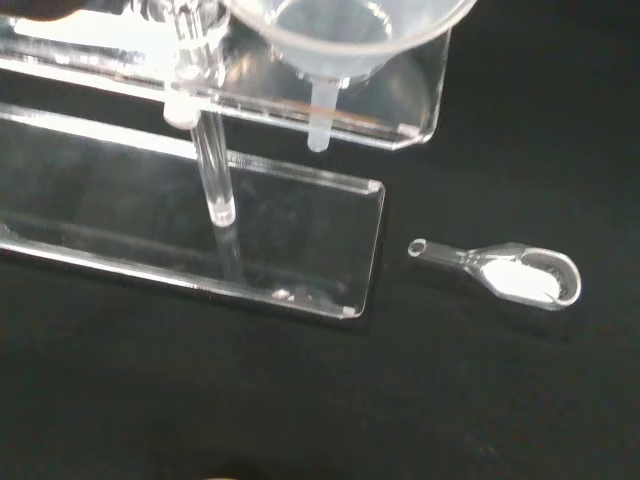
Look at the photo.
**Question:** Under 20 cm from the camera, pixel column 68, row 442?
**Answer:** no

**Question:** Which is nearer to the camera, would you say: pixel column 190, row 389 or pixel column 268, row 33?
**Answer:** pixel column 268, row 33

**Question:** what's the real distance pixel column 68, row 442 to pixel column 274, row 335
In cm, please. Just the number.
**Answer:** 12.4

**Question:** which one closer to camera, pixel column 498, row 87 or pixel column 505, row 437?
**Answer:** pixel column 505, row 437

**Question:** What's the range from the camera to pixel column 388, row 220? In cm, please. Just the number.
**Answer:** 40.2

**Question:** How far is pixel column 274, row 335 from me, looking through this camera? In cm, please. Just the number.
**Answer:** 36.4

